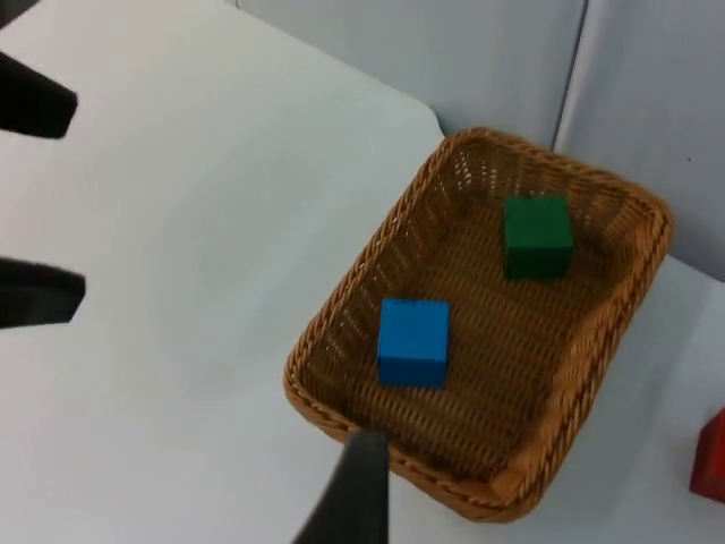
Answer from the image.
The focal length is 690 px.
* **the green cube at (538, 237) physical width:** 5.1 cm
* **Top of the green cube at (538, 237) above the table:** 6.4 cm
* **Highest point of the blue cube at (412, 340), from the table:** 6.5 cm
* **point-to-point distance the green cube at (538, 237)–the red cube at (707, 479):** 20.3 cm
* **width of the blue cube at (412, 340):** 4.9 cm
